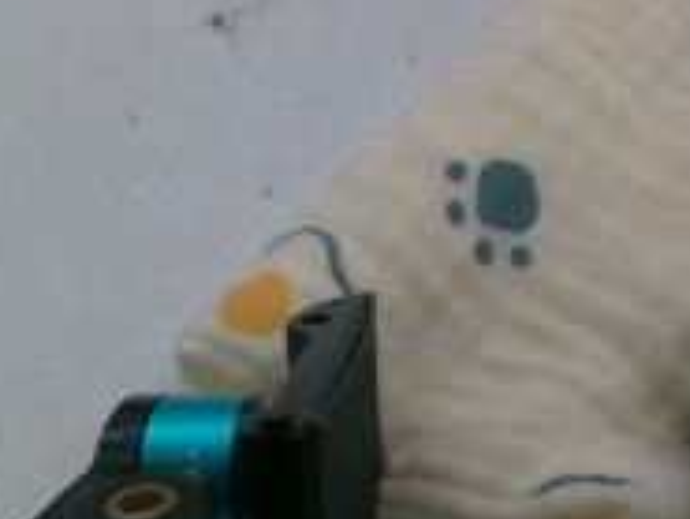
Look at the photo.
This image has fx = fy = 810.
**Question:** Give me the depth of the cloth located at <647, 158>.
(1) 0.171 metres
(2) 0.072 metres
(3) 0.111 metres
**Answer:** 3

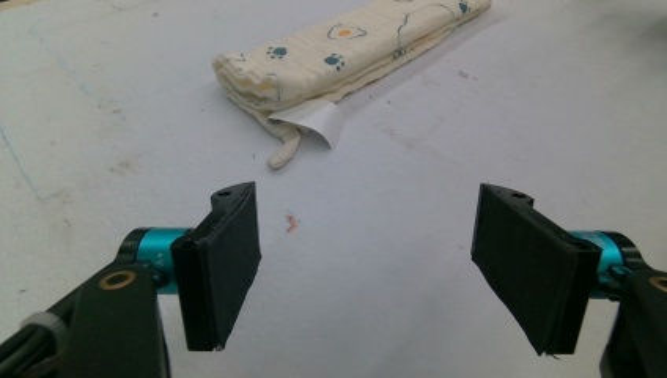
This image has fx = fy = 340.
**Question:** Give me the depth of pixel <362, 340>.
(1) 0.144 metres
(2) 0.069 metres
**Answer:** 1

